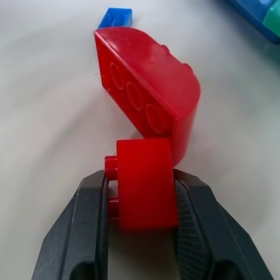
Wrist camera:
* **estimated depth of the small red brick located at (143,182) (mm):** 83
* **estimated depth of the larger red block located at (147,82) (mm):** 96
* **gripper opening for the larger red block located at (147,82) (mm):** 35
